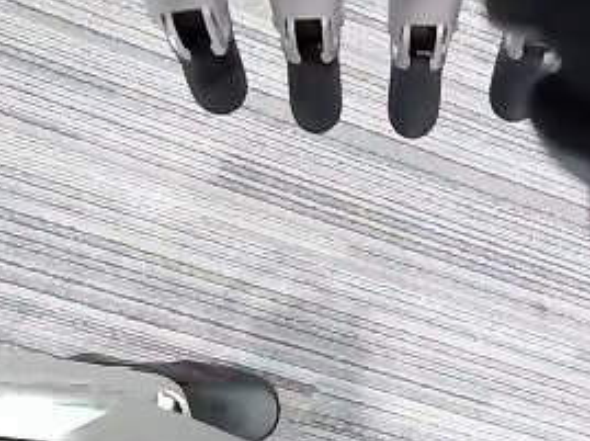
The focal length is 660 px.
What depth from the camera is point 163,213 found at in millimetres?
577

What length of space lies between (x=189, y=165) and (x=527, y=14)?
53.0cm

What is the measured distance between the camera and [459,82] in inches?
23.69

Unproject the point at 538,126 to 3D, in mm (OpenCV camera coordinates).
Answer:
(26, -10, 69)

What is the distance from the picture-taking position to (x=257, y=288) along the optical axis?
57.5 centimetres

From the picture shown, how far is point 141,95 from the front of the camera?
0.58 m

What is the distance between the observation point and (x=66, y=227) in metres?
0.57

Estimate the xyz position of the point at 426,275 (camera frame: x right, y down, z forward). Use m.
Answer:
(0.119, 0.049, 0.584)

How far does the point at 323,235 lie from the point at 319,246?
0.034ft

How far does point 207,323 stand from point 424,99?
41.3 centimetres

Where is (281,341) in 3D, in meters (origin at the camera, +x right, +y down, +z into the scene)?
(-0.010, 0.104, 0.573)

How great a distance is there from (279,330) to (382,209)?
0.14 meters

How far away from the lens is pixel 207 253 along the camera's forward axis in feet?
1.89

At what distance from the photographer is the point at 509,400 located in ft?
1.91

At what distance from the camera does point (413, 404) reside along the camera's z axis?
57.5cm

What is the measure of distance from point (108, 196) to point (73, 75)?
0.10 meters

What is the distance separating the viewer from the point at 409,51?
0.17 metres

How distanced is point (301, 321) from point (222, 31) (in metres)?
0.43
